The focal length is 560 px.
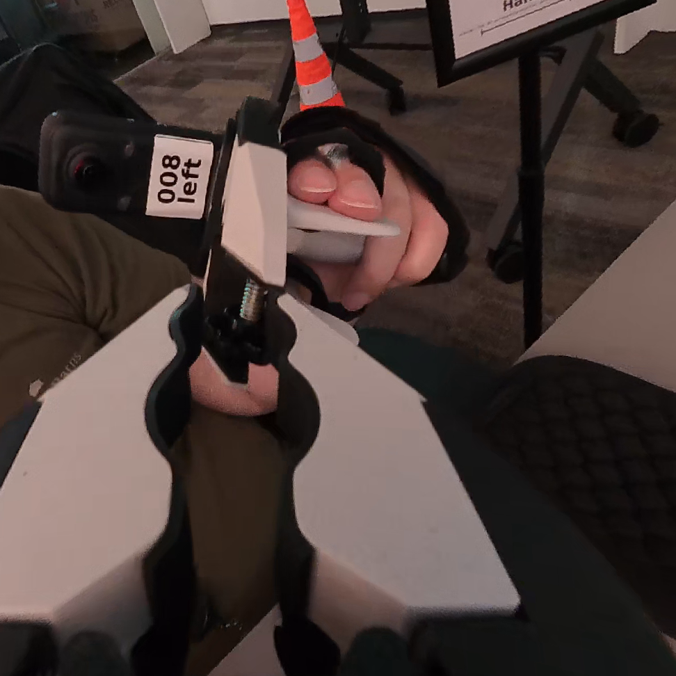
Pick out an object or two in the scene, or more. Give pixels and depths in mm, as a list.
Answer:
- screw (248,314): 143 mm
- olive garment (23,304): 344 mm
- orange cone (312,74): 1665 mm

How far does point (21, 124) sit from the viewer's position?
1.587 ft

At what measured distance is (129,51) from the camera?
175.11 inches

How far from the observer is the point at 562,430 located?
1.195ft

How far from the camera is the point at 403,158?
251mm
